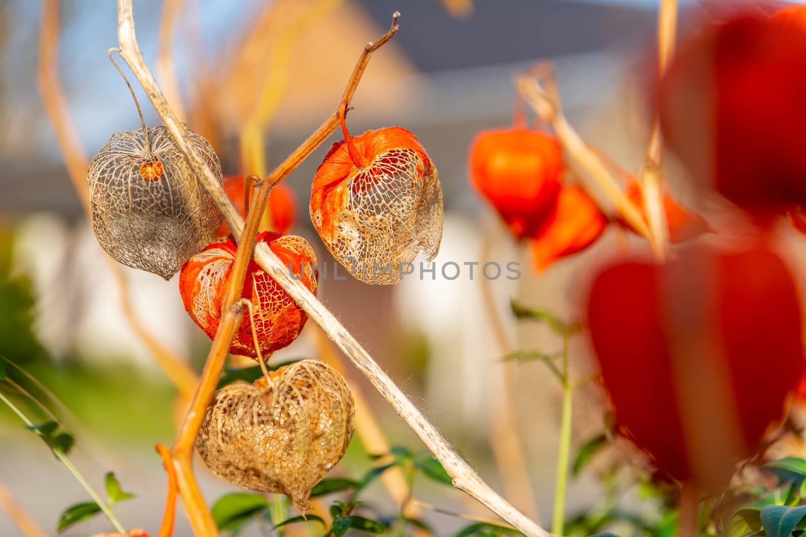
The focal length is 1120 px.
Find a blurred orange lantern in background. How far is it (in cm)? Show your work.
Position in the image: (518, 175)
Edges: (499, 129), (539, 229)
Apparent size = sqrt((539 - 499)**2 + (229 - 129)**2) = 108 px
Actual size ~ 5.3 cm
Depth = focal length * actual size / apparent size = 1120 * 5.3 / 108 = 55.0 cm
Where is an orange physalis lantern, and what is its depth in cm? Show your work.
Position in the image: (378, 203)
Edges: (373, 130), (383, 283)
Apparent size = sqrt((383 - 373)**2 + (283 - 130)**2) = 153 px
Actual size ~ 4.8 cm
Depth = focal length * actual size / apparent size = 1120 * 4.8 / 153 = 35.1 cm
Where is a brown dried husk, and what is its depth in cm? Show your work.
Position in the image: (280, 431)
Edges: (204, 461), (352, 398)
Apparent size = sqrt((352 - 204)**2 + (461 - 398)**2) = 161 px
Actual size ~ 4.7 cm
Depth = focal length * actual size / apparent size = 1120 * 4.7 / 161 = 32.7 cm
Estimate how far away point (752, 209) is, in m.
0.238
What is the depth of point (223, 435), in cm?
32.3
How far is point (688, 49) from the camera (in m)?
0.236
